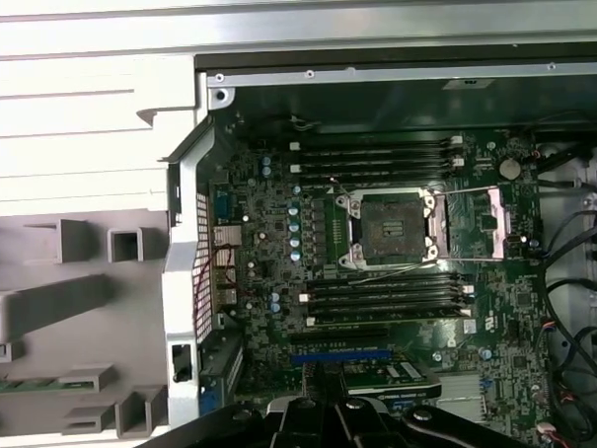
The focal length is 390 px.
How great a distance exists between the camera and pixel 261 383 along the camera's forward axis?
1.138 feet

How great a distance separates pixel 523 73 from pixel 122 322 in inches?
14.85

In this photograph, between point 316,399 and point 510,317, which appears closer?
point 316,399

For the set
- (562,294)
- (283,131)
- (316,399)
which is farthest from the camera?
(562,294)

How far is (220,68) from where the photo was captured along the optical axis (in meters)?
0.21

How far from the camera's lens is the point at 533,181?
370mm

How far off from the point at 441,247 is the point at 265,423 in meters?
0.29

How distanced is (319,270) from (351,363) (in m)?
0.09

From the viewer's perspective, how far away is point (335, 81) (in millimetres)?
216

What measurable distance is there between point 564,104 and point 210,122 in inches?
10.48

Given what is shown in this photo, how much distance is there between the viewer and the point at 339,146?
0.36 m

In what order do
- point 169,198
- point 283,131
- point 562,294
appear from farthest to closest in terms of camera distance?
point 562,294 → point 283,131 → point 169,198

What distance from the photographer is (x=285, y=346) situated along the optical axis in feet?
1.18

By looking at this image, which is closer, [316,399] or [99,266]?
[316,399]

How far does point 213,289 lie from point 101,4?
305 mm

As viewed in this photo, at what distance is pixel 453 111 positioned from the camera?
31.1 cm

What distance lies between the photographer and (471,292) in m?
0.35

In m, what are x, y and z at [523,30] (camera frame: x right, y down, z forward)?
(0.226, -0.195, 0.388)

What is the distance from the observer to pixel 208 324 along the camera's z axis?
309mm

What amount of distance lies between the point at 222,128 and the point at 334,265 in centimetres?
16.8

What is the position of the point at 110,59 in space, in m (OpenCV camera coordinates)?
(-0.186, -0.162, 0.383)

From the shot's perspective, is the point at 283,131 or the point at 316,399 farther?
the point at 283,131

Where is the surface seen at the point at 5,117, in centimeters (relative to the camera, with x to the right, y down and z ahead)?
(-28.8, -10.4, 38.0)
